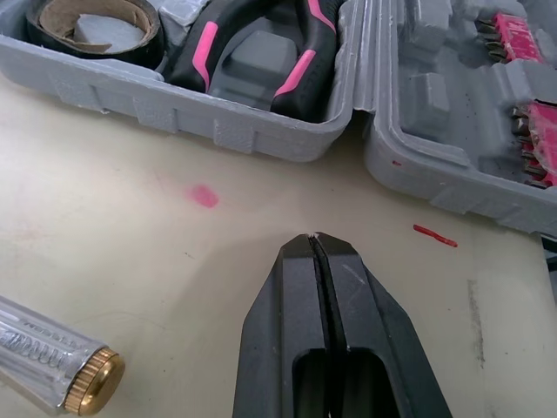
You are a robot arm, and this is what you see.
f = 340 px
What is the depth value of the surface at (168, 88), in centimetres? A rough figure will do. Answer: The surface at (168, 88) sits about 9 cm away.
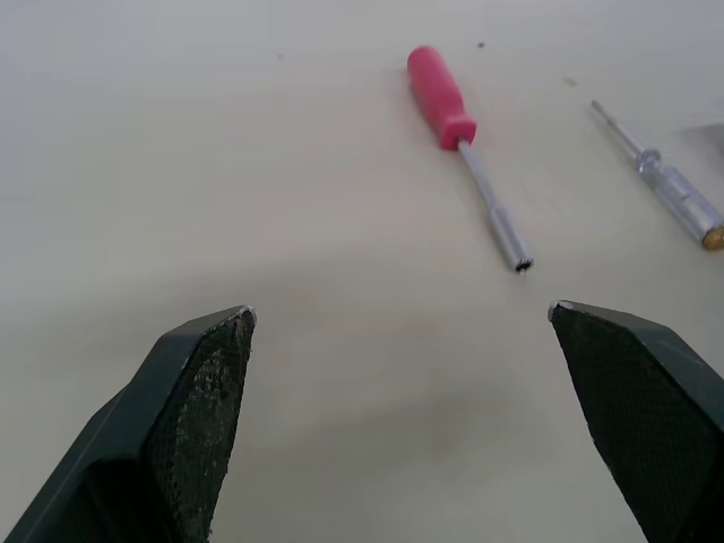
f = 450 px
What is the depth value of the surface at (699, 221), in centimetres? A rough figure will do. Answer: The surface at (699, 221) sits about 18 cm away.
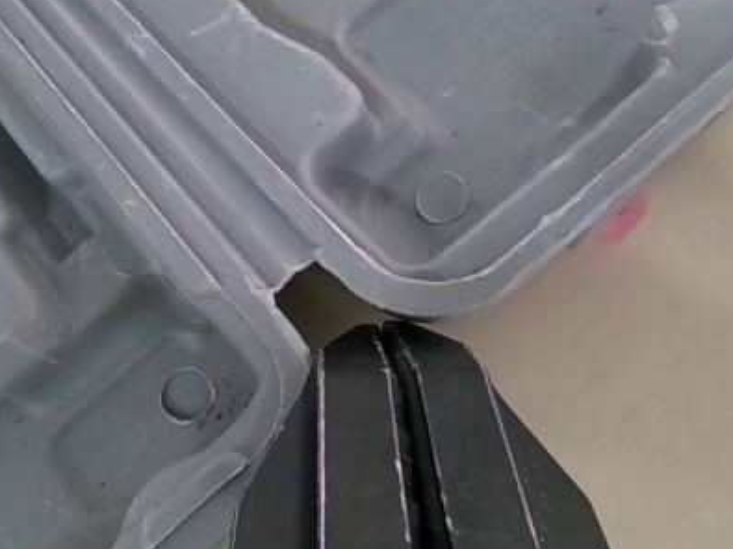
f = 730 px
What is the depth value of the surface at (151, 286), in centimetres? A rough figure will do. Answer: The surface at (151, 286) sits about 11 cm away.
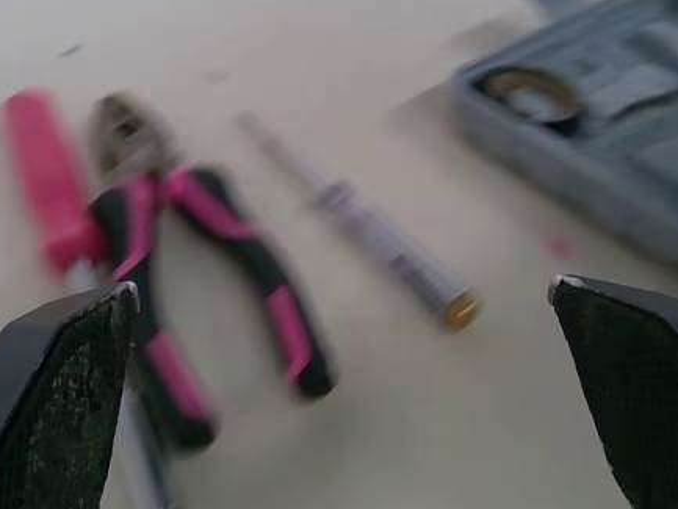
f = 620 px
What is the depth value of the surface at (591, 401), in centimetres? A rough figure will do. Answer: The surface at (591, 401) sits about 10 cm away.
